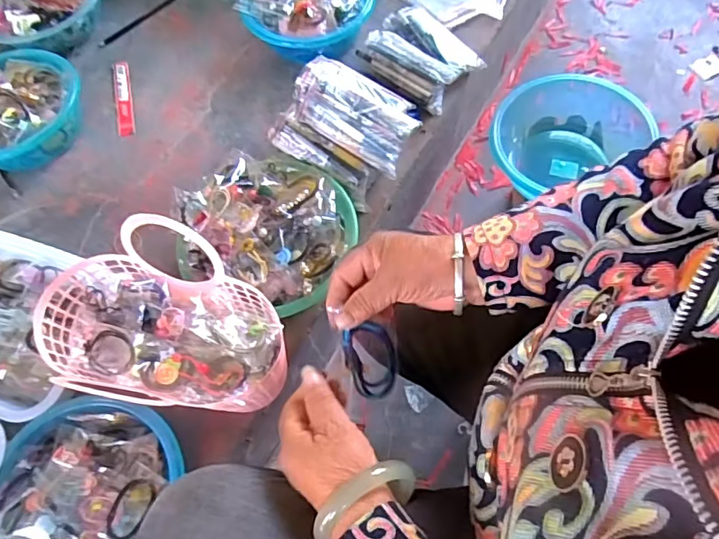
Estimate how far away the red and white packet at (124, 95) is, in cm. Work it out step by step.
Opposite edges: (120, 62), (127, 137)
Physical span ~ 13.2 cm
Span in the image = sqrt((127 - 120)**2 + (137 - 62)**2) = 75 px
Focal length ~ 520 px
Distance = focal length * physical span / span in the image = 520 * 13.2 / 75 = 91.5 cm
